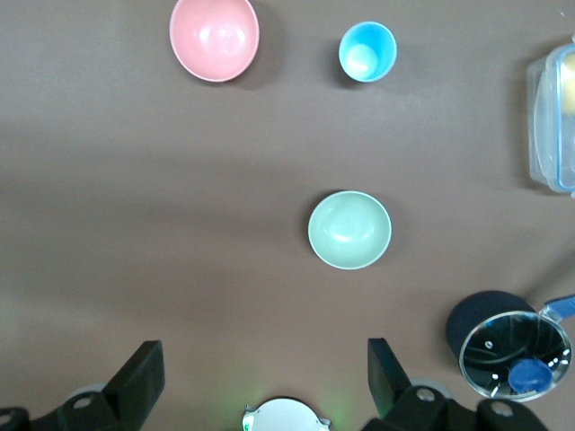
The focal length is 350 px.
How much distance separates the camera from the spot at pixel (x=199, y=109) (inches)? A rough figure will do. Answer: 23 inches
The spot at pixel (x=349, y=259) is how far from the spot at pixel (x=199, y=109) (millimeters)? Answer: 367 millimeters
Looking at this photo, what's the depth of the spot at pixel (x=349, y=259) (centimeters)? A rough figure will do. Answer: 60 centimeters
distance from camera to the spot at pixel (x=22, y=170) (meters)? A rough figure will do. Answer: 0.66 meters
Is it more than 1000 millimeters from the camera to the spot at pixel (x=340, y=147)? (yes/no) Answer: no
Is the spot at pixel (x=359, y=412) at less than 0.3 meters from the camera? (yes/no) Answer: no
